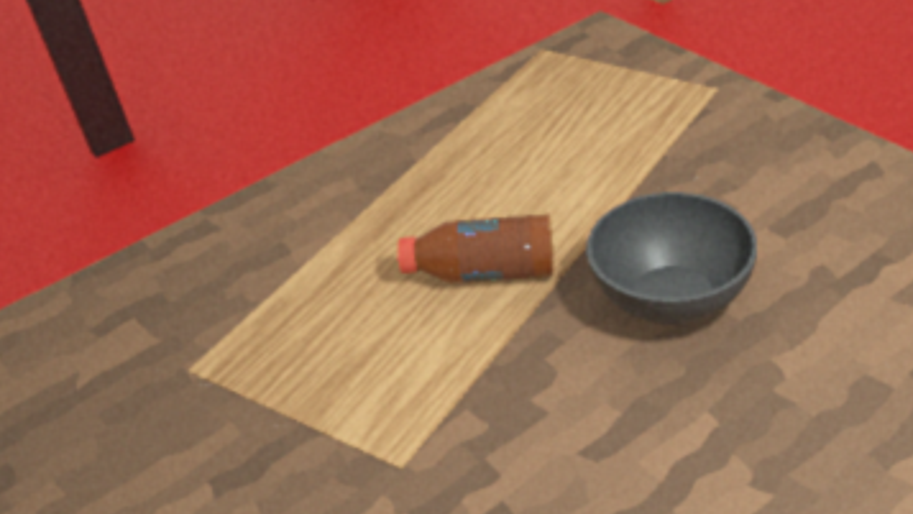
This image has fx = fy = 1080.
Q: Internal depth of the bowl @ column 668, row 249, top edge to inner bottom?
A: 2.0 inches
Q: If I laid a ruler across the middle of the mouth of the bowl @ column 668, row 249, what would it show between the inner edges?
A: 4.9 inches
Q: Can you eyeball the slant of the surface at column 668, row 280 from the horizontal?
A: 1 degree
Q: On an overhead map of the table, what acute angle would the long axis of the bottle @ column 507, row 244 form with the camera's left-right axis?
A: 3 degrees
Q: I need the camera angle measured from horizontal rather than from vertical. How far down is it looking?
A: 40 degrees
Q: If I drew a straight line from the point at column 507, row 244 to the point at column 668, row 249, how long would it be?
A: 5.3 inches
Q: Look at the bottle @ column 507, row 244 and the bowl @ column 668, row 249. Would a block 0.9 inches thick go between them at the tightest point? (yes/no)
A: yes
